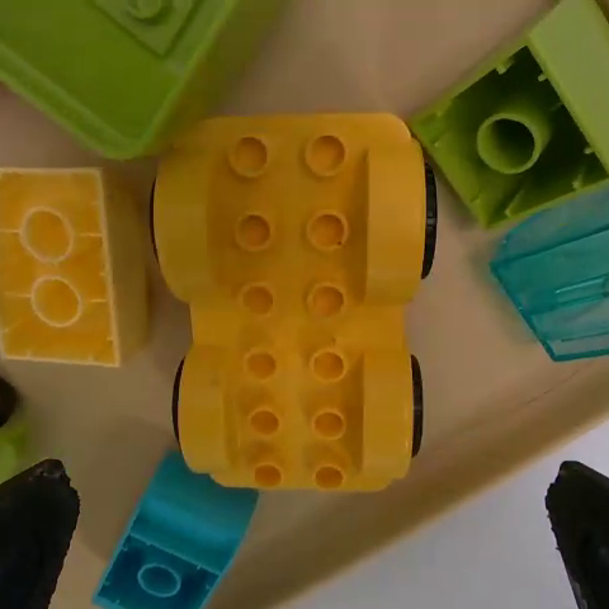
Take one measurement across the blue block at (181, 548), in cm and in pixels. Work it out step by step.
Real span ≈ 3.2 cm
Edges: (128, 524), (226, 570)
Span in pixels = sqrt((226 - 128)^2 + (570 - 524)^2) = 108 px
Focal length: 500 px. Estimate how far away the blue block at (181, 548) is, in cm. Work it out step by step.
Distance from the camera = focal length * real span / span in pixels = 500 * 3.2 / 108 = 14.8 cm
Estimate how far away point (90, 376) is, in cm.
15.4
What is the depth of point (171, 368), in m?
0.150
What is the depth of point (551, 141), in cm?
10.5
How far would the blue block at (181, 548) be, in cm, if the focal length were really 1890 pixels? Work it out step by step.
Distance from the camera = focal length * real span / span in pixels = 1890 * 3.2 / 108 = 56.0 cm
